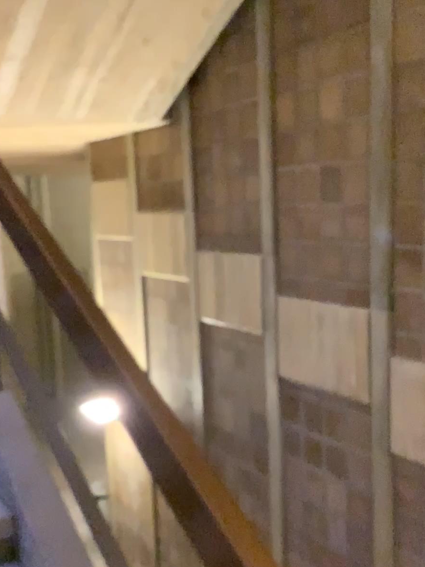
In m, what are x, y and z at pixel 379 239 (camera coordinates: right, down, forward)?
(0.98, -0.26, 4.57)

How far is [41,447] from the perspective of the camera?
7.33ft

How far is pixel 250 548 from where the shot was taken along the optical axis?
46.7 inches

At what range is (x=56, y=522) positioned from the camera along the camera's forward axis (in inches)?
82.5

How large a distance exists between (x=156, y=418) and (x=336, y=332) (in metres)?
3.62

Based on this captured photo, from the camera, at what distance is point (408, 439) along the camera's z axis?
447 centimetres

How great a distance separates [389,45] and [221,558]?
370 centimetres

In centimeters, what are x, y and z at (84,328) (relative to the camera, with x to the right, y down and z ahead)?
(-28, 10, 169)

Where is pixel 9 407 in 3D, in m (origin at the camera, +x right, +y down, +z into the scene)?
(-0.65, 0.40, 2.49)

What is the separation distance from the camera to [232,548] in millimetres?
1202

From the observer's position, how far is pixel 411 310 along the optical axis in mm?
4392

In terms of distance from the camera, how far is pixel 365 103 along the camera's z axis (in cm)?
453

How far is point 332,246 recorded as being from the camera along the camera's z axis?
16.2 feet

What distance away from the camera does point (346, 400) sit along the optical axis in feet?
16.2
